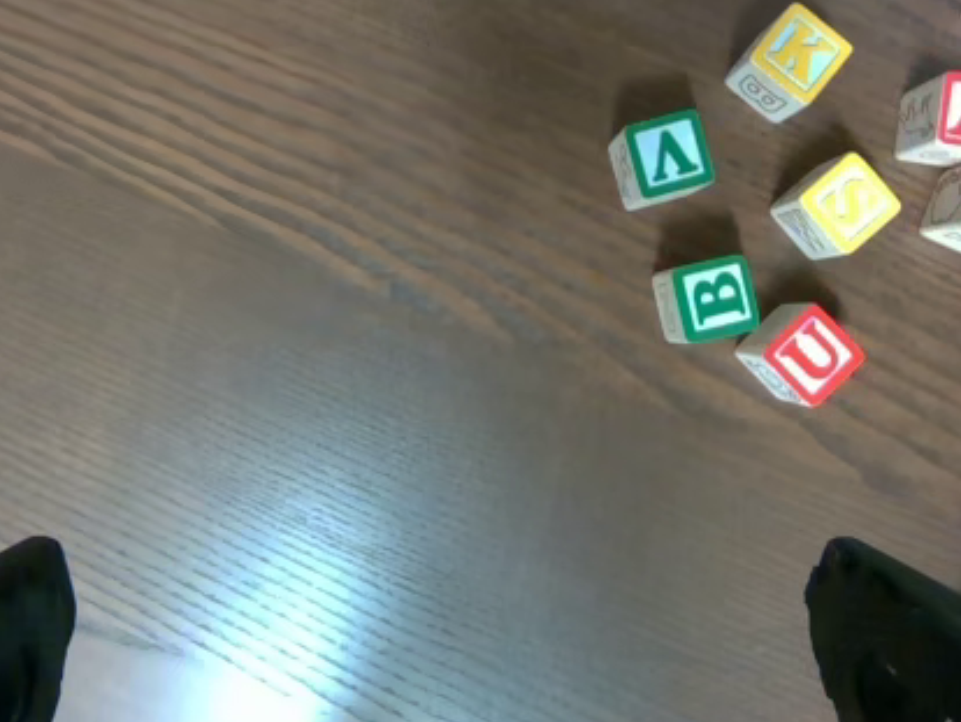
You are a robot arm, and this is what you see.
If this photo were printed on thin paper and viewed from the back against a light, which side would the wooden block seen at (785, 70) be on, right or left? Left
After mirroring the image top-to-bottom, on which side of the gripper, left or right, would the wooden block seen at (785, 70) sit? Right
